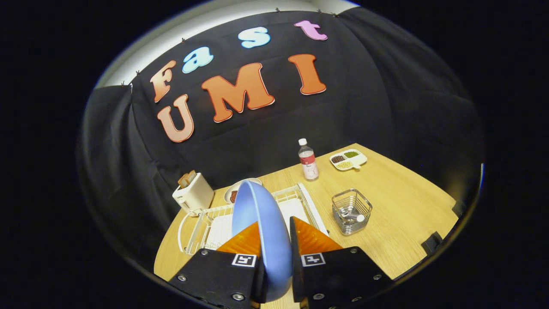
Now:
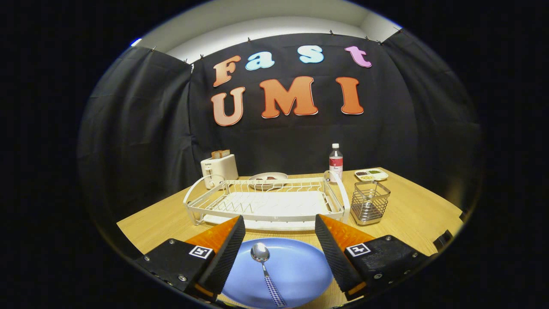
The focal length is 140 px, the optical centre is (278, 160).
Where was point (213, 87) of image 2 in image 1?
[155, 103]
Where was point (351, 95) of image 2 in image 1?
[309, 74]
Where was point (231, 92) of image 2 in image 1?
[175, 103]
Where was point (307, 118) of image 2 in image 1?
[265, 110]
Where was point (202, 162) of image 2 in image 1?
[174, 195]
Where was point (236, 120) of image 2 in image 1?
[190, 132]
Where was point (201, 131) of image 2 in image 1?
[161, 152]
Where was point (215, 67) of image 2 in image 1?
[152, 80]
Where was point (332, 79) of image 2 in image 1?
[284, 60]
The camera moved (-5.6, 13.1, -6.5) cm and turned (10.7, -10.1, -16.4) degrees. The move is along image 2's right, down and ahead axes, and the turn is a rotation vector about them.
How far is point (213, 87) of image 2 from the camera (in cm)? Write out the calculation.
Match in image 1: (155, 103)
Lens distortion: too large to triangulate
Estimated depth: about 85.6 cm
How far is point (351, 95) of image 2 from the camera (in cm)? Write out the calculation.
Match in image 1: (309, 74)
Lens distortion: too large to triangulate
Estimated depth: about 70.7 cm
